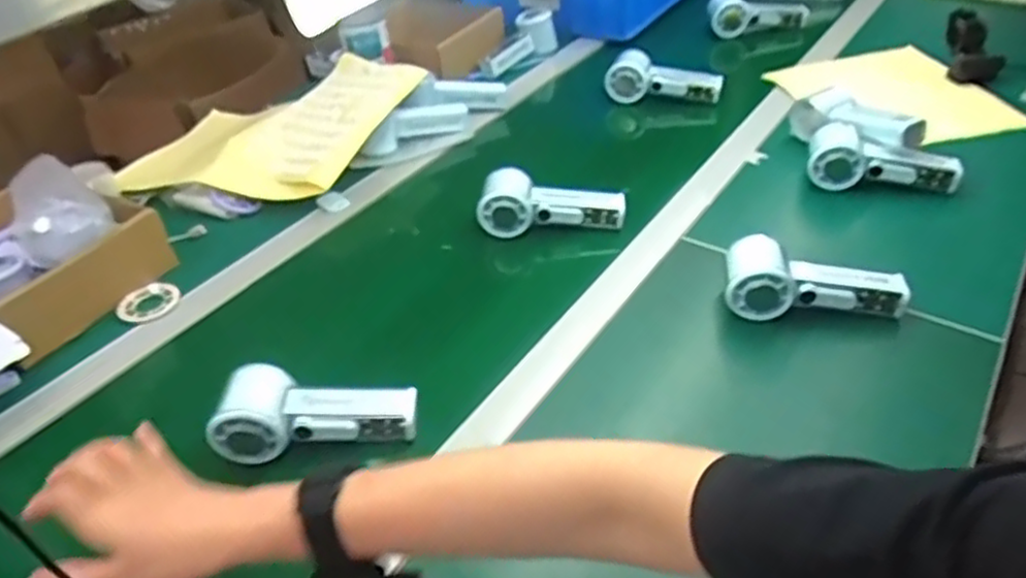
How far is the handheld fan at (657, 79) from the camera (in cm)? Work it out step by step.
Opposite edges: (604, 76), (723, 76)
Real size ≈ 16.1 cm
Size in the image = 723 - 604 = 119 px
Focal length ≈ 730 px
Depth = focal length * real size / size in the image = 730 * 16.1 / 119 = 98.8 cm
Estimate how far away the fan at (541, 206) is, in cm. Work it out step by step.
Opposite edges: (480, 195), (620, 229)
Real size ≈ 15.1 cm
Size in the image = sqrt((620 - 480)^2 + (229 - 195)^2) = 144 px
Depth = focal length * real size / size in the image = 730 * 15.1 / 144 = 76.5 cm
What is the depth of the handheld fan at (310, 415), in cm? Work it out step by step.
Opposite edges: (208, 419), (416, 419)
Real size ≈ 16.2 cm
Size in the image = 416 - 208 = 208 px
Depth = focal length * real size / size in the image = 730 * 16.2 / 208 = 56.9 cm
